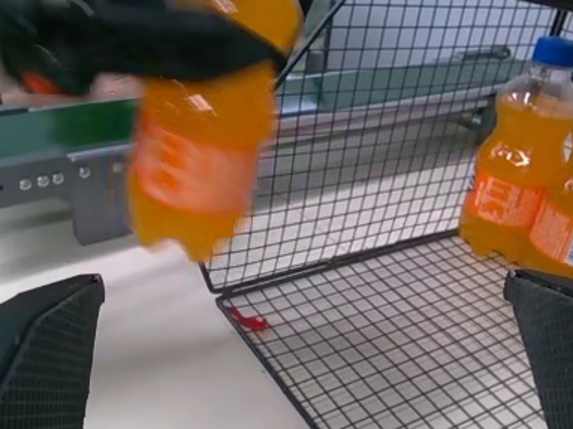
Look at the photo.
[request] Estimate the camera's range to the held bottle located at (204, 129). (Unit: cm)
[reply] about 22.6 cm
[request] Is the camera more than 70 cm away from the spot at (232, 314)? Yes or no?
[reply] no
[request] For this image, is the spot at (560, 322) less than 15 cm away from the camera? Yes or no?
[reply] yes
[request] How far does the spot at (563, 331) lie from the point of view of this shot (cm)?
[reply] about 8.7 cm
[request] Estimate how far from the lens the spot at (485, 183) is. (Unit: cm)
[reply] about 44.1 cm
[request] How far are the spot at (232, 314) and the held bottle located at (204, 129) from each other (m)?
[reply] about 0.192 m
